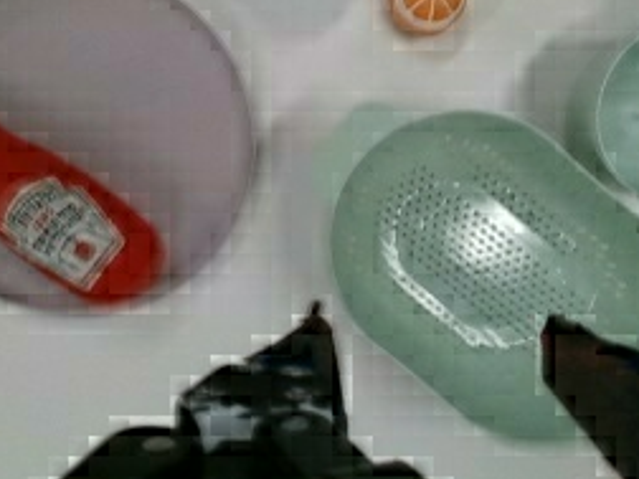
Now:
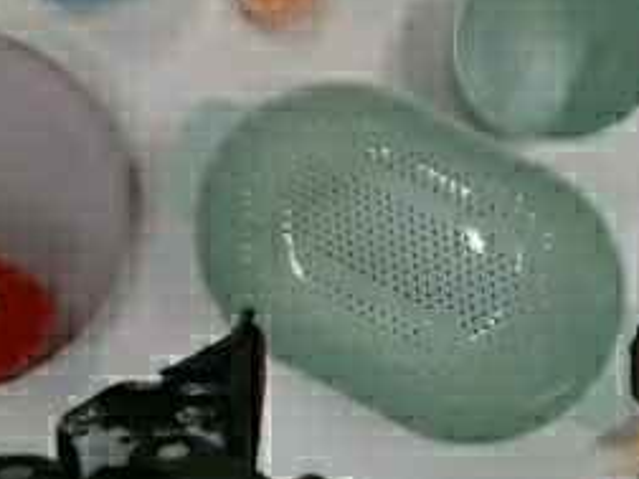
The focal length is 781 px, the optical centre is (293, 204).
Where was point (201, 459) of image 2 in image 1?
on the gripper
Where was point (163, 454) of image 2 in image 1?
on the gripper
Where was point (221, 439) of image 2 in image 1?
on the gripper
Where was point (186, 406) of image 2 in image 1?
on the gripper
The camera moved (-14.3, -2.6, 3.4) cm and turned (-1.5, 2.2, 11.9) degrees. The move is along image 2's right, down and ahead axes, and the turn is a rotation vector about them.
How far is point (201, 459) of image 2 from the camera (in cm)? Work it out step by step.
Match in image 1: it moves with the camera, so can't triangulate
Depth by eye ≈ 9.9 cm
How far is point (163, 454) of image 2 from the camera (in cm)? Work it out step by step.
Match in image 1: it moves with the camera, so can't triangulate
Depth by eye ≈ 10.1 cm
